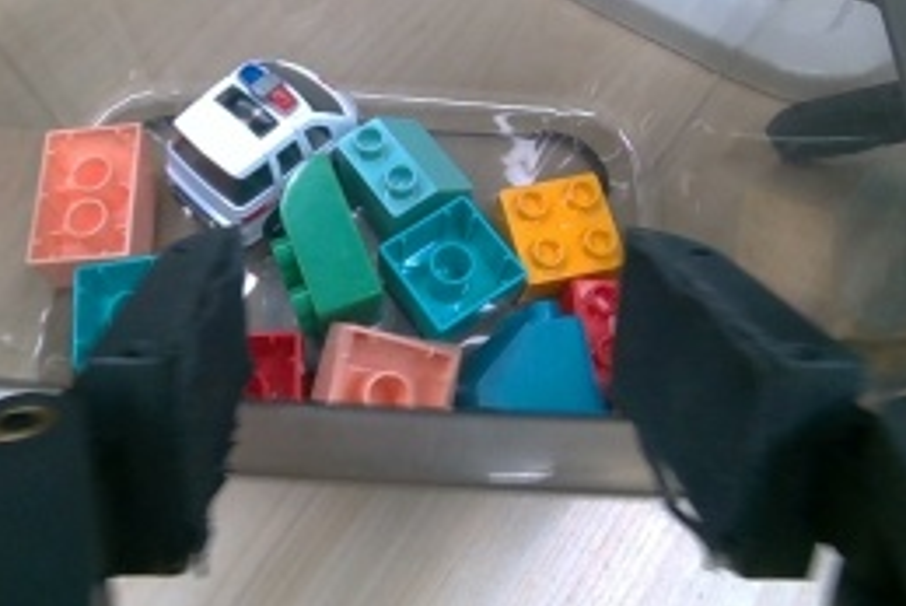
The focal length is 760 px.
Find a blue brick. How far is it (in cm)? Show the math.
Location: (453, 271)
Edges: (402, 302), (496, 234)
Size in pixels = √((496 − 402)² + (302 − 234)²) = 116 px
Actual size ≈ 3.5 cm
Depth = focal length × actual size ÷ size in pixels = 760 × 3.5 ÷ 116 = 22.9 cm
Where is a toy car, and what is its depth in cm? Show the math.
Location: (271, 117)
Edges: (193, 208), (309, 73)
Size in pixels = √((309 − 193)² + (208 − 73)²) = 178 px
Actual size ≈ 5.6 cm
Depth = focal length × actual size ÷ size in pixels = 760 × 5.6 ÷ 178 = 23.9 cm
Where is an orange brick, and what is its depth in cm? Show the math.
Location: (96, 180)
Edges: (36, 204), (152, 204)
Size in pixels = 152 − 36 = 116 px
Actual size ≈ 3.6 cm
Depth = focal length × actual size ÷ size in pixels = 760 × 3.6 ÷ 116 = 23.6 cm
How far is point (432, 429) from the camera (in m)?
0.103
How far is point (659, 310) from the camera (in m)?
0.090
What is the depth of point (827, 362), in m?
0.069
